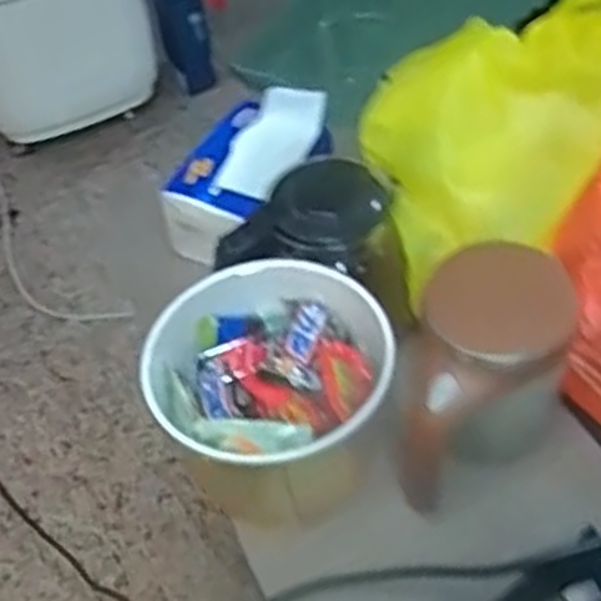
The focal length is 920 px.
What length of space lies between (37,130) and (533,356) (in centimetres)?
127.4

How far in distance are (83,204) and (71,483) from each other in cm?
52.8

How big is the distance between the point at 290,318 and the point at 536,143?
20.2cm

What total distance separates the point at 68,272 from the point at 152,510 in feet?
1.487

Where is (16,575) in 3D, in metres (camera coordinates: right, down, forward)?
(-0.357, 0.346, 1.174)

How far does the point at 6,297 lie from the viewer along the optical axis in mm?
1478

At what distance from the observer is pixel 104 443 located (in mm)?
1288

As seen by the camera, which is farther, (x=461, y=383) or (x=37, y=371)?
(x=37, y=371)

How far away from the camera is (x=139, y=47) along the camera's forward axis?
1545 millimetres

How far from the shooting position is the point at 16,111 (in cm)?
154.8

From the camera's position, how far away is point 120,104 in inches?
64.12

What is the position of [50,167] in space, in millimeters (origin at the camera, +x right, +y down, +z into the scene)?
(-449, -239, 1677)

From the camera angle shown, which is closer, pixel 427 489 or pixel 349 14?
pixel 427 489

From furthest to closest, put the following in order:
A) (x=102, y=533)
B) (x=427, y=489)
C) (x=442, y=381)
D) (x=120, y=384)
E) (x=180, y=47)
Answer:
(x=180, y=47) > (x=120, y=384) > (x=102, y=533) > (x=427, y=489) > (x=442, y=381)

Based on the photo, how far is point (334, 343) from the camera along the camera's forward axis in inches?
23.16

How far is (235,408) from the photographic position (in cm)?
55.8

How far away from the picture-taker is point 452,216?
0.627 meters

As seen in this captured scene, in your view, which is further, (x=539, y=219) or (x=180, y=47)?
(x=180, y=47)

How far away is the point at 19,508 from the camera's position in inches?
48.42

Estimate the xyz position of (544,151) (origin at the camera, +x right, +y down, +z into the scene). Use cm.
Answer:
(16.3, -10.0, 61.5)

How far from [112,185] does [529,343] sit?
118.8cm

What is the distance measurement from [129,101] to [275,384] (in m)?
1.163

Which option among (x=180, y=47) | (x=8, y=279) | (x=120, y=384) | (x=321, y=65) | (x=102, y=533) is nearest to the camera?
(x=102, y=533)
